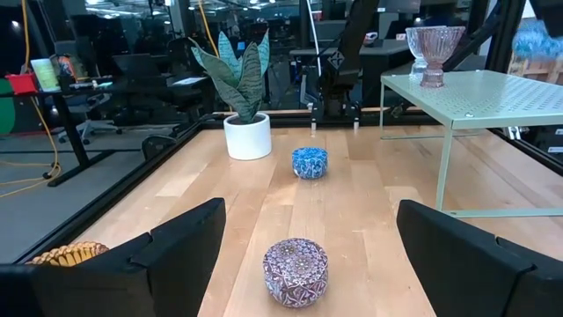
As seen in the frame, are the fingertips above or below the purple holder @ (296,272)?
Above.
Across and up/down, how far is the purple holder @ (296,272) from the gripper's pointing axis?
0.1cm to the right, then 13.0cm down.
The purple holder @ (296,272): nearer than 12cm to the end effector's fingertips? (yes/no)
No.
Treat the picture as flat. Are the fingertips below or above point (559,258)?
Above.
